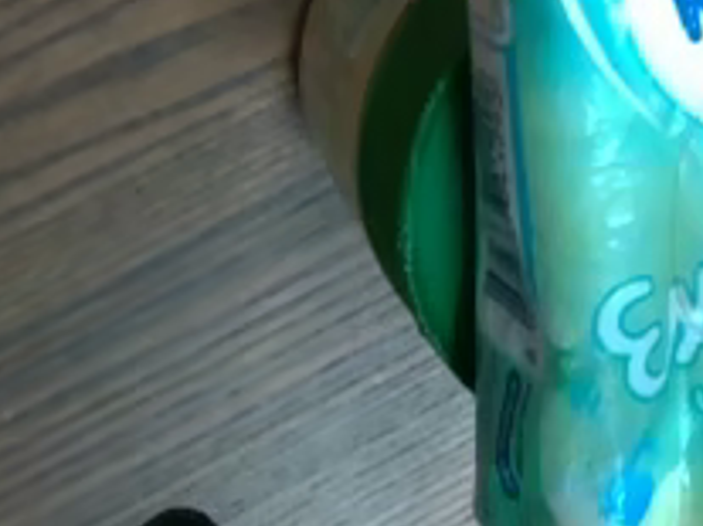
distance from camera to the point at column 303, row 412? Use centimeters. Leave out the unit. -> 22.2
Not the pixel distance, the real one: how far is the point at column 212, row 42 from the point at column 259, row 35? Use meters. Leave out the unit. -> 0.008
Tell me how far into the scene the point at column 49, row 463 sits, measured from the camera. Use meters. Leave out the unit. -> 0.217
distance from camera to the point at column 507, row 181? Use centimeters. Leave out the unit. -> 9.9
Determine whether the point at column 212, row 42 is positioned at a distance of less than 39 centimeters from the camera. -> Yes
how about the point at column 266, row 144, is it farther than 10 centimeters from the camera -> Yes
